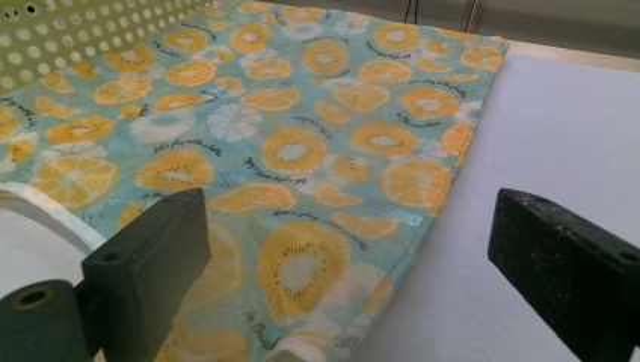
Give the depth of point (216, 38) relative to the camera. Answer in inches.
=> 14.9 inches
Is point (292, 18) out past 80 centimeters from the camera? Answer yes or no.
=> No
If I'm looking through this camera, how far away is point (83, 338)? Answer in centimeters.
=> 5.6 centimeters
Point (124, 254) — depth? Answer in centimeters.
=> 6.3 centimeters
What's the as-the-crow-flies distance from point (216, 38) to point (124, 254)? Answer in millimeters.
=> 372 millimeters
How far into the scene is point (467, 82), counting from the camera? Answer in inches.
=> 11.5 inches
